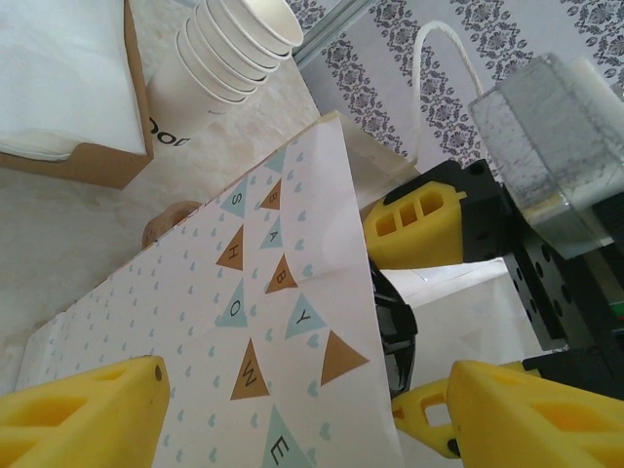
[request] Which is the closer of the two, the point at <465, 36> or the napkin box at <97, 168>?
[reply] Looks like the napkin box at <97, 168>.
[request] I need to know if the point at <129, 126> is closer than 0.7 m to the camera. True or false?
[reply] true
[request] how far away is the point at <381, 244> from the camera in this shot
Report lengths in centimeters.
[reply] 18.5 cm.
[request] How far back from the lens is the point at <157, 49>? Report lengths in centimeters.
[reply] It's about 49.7 cm away.
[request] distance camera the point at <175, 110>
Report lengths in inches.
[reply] Roughly 14.8 in from the viewpoint.
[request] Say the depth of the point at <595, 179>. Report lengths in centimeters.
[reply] Somewhere near 7.6 cm.
